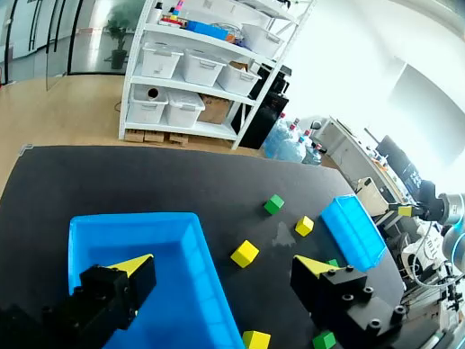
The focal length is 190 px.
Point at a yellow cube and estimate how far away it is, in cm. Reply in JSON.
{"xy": [246, 252], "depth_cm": 29.4}
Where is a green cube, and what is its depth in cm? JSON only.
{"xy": [274, 203], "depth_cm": 40.5}
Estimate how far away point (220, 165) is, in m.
0.463
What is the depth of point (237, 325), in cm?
23.0
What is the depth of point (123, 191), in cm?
30.7
